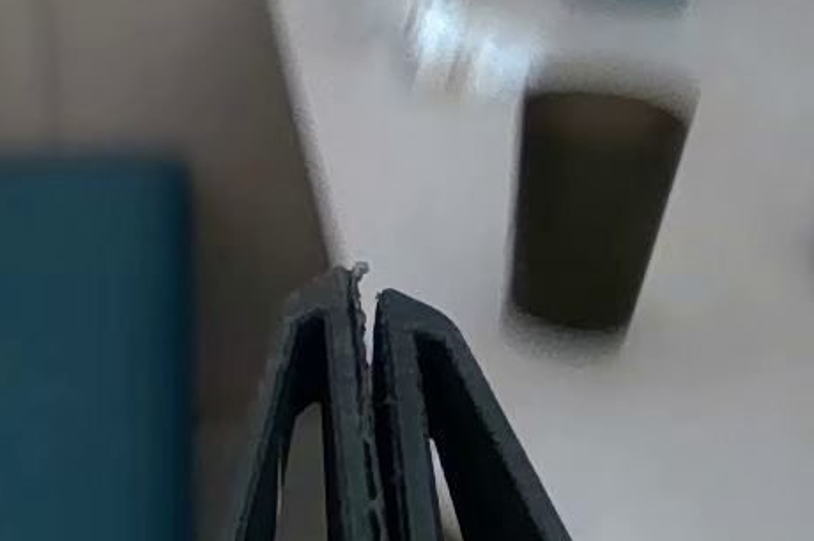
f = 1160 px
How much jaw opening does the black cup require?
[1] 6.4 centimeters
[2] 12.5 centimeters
[1] 6.4 centimeters
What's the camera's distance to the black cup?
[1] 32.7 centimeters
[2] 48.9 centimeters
[2] 48.9 centimeters
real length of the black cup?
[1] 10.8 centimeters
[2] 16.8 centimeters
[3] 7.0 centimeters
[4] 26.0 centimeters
[1] 10.8 centimeters
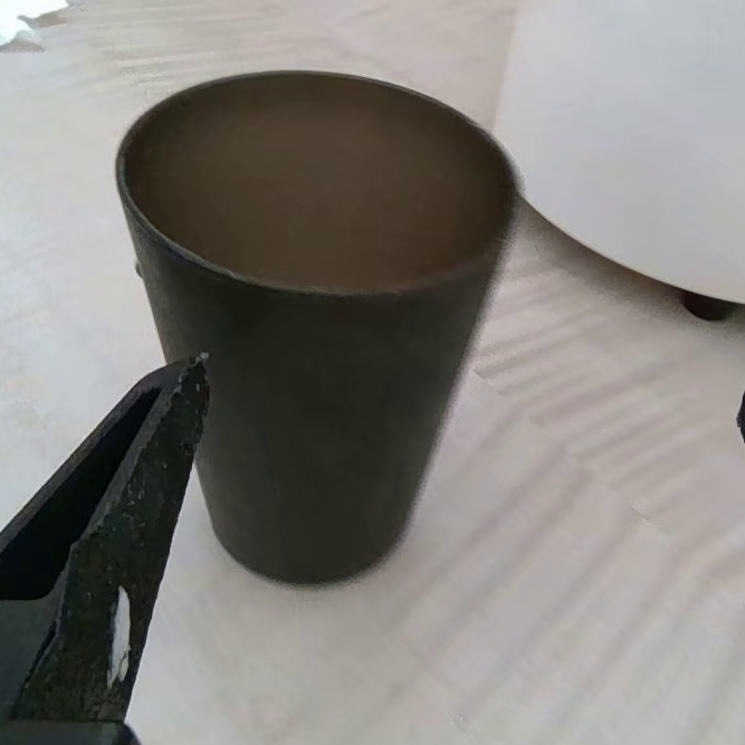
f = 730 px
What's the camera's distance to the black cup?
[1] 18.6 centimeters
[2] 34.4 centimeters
[1] 18.6 centimeters
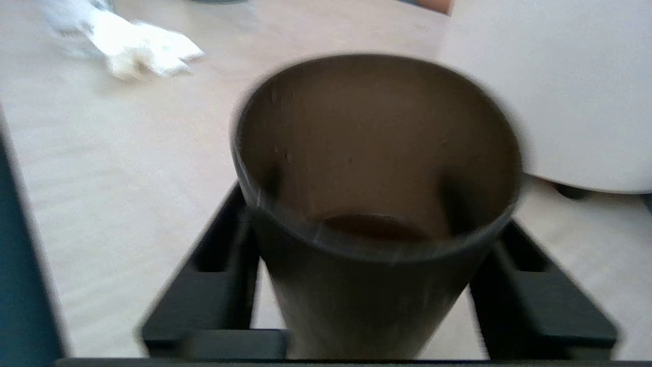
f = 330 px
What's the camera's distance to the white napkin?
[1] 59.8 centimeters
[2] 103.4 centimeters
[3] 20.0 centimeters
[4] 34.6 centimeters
[4] 34.6 centimeters
